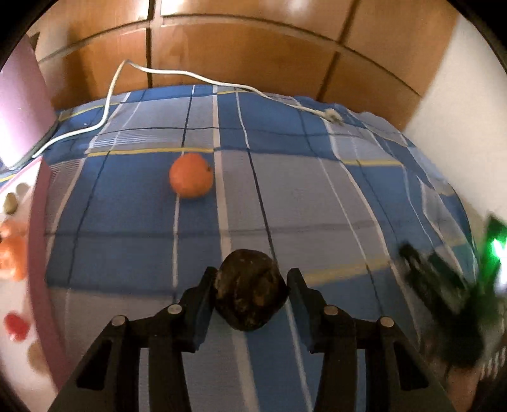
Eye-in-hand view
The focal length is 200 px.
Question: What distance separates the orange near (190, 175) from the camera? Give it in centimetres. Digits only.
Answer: 14.6

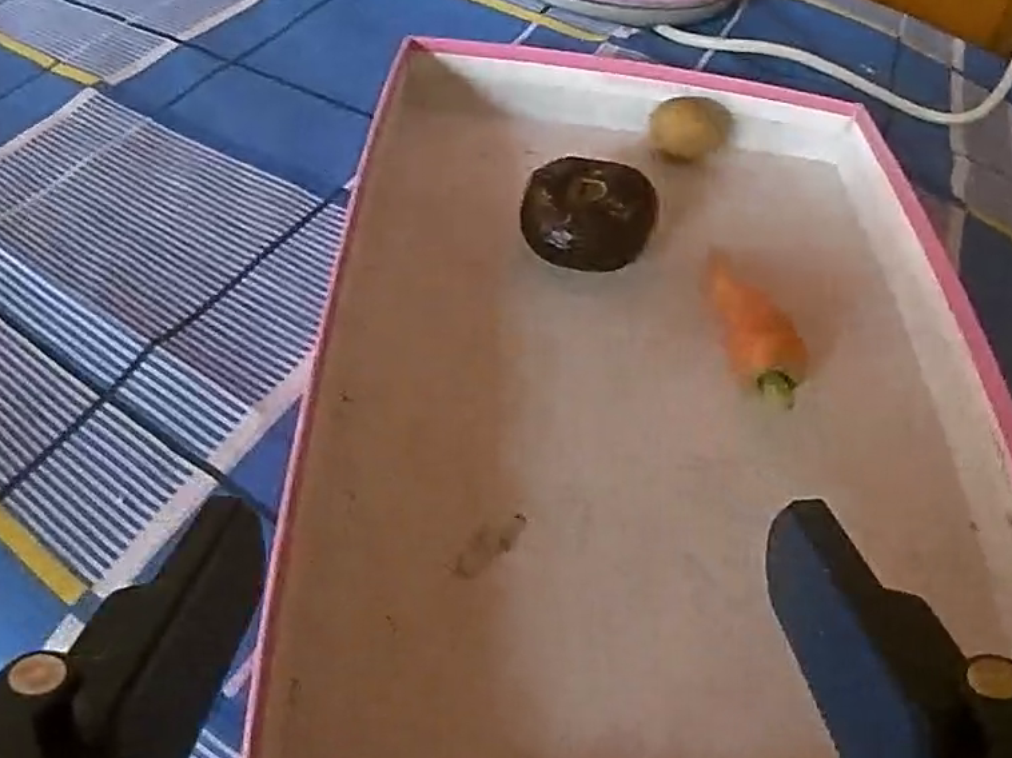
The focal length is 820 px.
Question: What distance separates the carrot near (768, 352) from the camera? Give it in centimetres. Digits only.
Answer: 22.7

